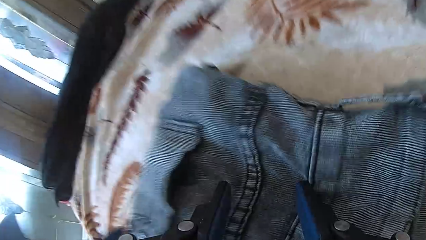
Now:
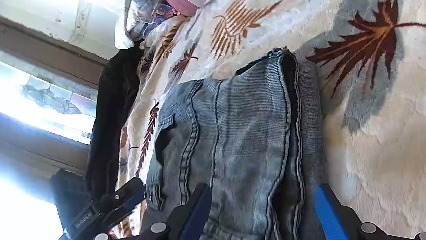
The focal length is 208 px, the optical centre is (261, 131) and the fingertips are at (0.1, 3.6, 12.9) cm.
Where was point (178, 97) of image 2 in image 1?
[212, 101]
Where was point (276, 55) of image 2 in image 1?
[422, 107]
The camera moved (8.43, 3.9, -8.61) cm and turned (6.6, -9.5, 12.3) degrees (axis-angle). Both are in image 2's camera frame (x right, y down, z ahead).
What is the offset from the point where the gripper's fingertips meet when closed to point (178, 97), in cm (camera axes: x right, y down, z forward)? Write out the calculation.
In image 1: (212, 101)
Lens distortion: small
Corrected for the turn = (212, 101) rotated by (-6.6, 9.5, -12.3) degrees = (245, 133)
Disparity in x = 245 - 178 = 67 px
Pixels from centre = 245 - 261 = -16 px
Depth = (focal length · move right - pixels from centre · move ahead) / disparity = (208 · 8.43 - (-16) · (-8.61)) / 67 = (1753.44 - 137.76) / 67 = 1615.68 / 67 = 24.1 cm
Right of the camera ≈ -10.3 cm
Down from the camera ≈ -4.2 cm
From the fingertips = (right, down, depth) - fingertips = (-10.3, -4.2, 24.1) - (0.1, 3.6, 12.9) = (-10.4, -7.8, 11.2) cm
Between the fingers? no
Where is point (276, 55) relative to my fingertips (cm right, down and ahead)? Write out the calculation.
In image 1: (422, 107)
Lens distortion: too large to triangulate
Depth by eye ≈ 16.5 cm
Right of the camera ≈ 1.2 cm
Down from the camera ≈ -6.3 cm
From the fingertips = (right, down, depth) - fingertips = (1.2, -6.3, 16.5) - (0.1, 3.6, 12.9) = (1.1, -9.9, 3.6) cm
Between the fingers? no
